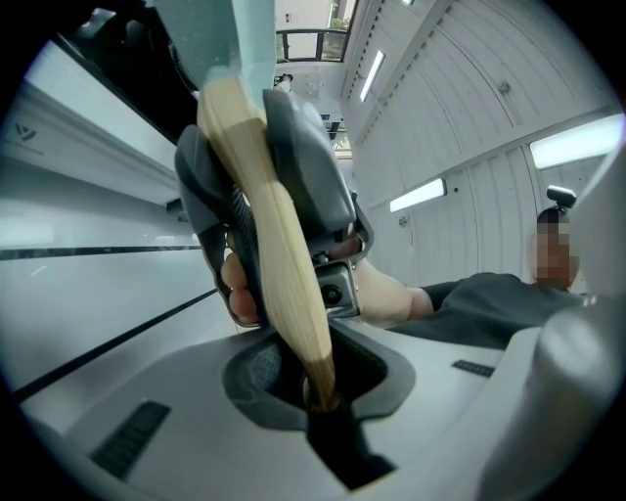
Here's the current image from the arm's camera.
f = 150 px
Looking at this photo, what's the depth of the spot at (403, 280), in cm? Around 278.8 cm.
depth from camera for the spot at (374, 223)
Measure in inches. Around 148.7 in.
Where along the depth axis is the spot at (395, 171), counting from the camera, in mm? Around 2503 mm.
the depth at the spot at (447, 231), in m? Around 1.612 m.
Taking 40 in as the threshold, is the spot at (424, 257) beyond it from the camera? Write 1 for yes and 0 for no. 1
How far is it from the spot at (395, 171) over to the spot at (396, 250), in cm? Around 164.3 cm.
